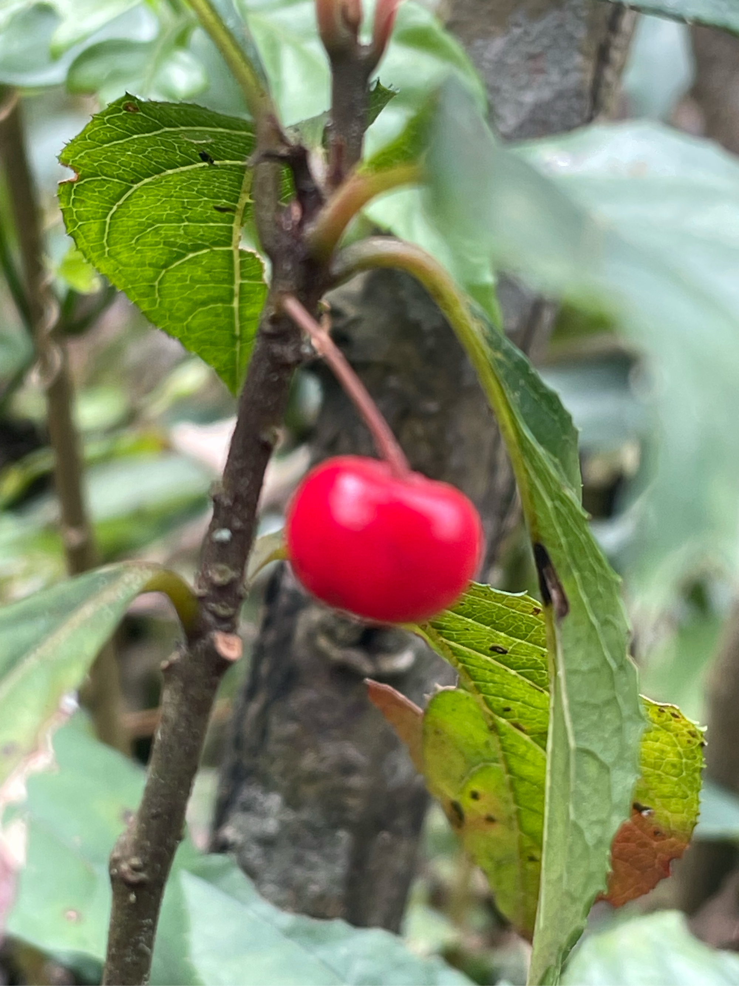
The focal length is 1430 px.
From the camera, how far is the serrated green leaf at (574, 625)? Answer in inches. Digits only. 2.5
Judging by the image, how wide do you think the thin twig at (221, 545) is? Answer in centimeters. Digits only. 0.2
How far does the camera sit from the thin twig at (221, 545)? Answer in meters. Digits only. 0.065
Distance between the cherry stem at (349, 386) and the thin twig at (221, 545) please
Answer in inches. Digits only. 0.5
